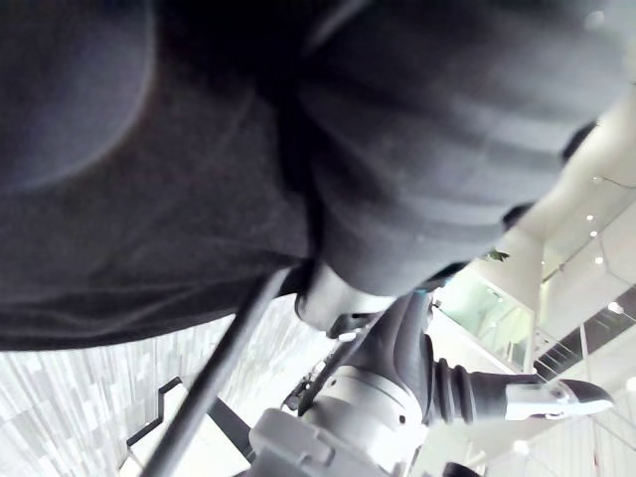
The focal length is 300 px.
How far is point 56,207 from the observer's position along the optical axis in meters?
0.069

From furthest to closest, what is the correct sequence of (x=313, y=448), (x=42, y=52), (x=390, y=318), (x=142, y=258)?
(x=390, y=318), (x=313, y=448), (x=142, y=258), (x=42, y=52)

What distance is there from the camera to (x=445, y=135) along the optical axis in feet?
0.222

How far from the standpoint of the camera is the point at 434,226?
3.25 inches

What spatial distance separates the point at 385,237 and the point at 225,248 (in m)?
0.047

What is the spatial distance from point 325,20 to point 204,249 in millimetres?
64

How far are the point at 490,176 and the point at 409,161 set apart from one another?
0.021 metres

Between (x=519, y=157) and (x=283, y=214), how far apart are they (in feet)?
0.204

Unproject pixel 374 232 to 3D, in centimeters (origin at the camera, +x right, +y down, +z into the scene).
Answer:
(1.3, -0.5, 8.5)

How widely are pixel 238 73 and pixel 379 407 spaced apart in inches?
5.64

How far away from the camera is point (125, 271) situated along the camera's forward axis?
81mm

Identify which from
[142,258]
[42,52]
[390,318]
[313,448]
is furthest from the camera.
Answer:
[390,318]

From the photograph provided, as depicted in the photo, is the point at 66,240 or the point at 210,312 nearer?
the point at 66,240

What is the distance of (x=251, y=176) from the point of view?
82 millimetres

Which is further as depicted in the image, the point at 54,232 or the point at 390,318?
the point at 390,318

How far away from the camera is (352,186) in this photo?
8.0cm

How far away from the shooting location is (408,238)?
0.085 m

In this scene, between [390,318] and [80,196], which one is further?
[390,318]

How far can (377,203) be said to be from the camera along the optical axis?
0.080 meters

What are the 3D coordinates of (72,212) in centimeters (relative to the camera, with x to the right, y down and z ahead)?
(-6.0, -0.9, 7.1)

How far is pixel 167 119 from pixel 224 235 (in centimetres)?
3.2

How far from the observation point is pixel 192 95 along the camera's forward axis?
0.071 m

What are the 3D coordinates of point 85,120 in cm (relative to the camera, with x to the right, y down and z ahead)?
(-5.3, -2.8, 6.6)
